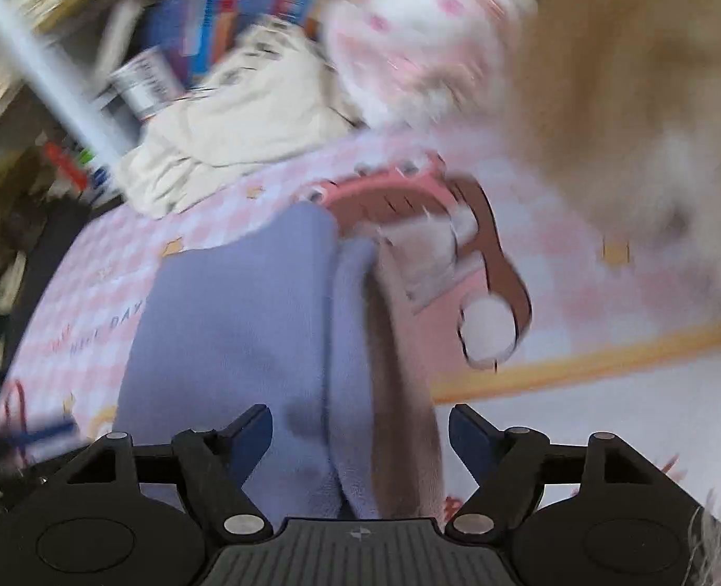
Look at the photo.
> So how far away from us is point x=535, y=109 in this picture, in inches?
about 9.0 in
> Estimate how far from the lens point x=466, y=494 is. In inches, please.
about 6.3 in
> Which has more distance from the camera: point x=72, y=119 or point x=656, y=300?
point x=72, y=119
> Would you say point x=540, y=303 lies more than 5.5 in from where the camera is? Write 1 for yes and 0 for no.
1
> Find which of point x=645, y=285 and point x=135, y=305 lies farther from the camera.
point x=135, y=305
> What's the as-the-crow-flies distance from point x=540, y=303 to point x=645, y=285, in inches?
about 2.8 in
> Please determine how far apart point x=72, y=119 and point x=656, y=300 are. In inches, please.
about 26.7 in
